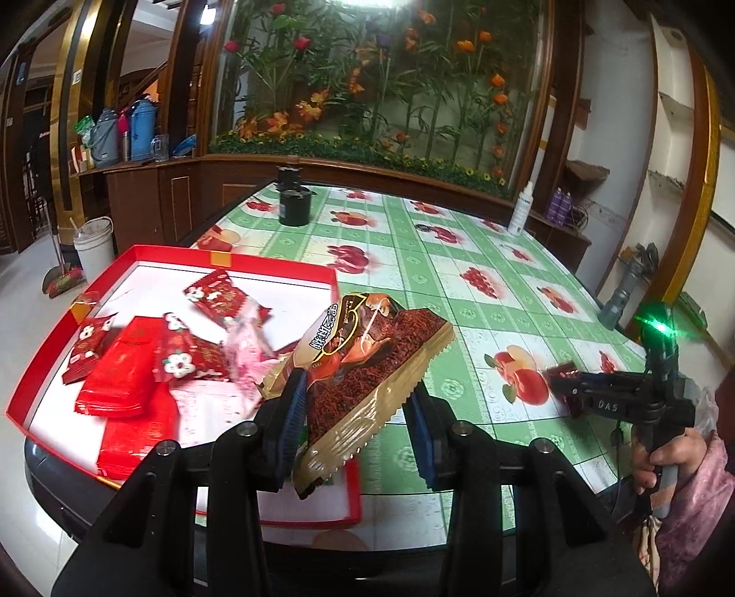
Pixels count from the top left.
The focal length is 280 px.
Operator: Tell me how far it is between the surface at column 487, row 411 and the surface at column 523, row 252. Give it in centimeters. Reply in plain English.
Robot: approx 56.9 cm
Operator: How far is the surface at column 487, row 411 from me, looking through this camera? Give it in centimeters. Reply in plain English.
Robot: It's about 22.2 cm away.
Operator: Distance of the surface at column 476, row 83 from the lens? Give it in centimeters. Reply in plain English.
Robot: I'd estimate 108.5 cm.
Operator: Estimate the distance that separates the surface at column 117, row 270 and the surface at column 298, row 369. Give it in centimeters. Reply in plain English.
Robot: Somewhere around 28.1 cm.
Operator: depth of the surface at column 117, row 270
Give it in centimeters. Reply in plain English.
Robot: Around 23.7 cm.
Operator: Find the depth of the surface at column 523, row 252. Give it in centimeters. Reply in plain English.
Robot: It's about 63.4 cm away.
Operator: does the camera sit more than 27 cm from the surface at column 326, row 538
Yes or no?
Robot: no
